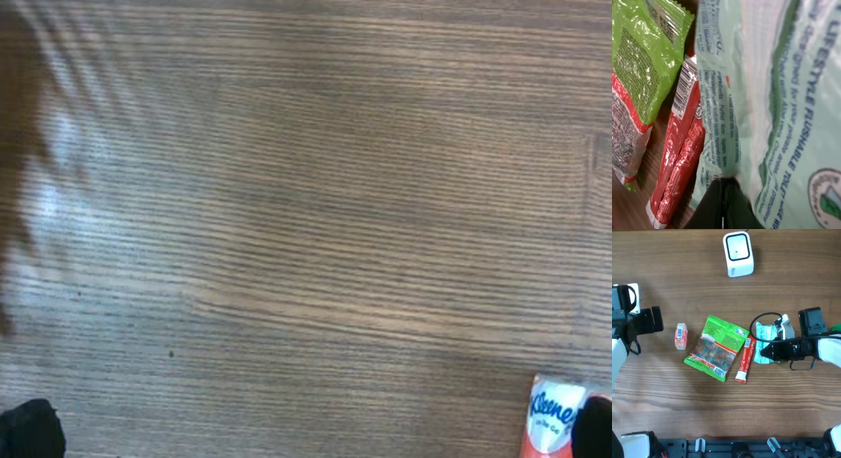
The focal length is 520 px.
Is the closest approach of the TCP's axis to the tissue pack at (552, 454) within 1.7 in?
Options: Yes | No
-> No
How far is the tissue pack at (552, 454) in front of your fingers, counting only the gripper's forward direction?
Options: 1.3 in | 2.2 in
-> 2.2 in
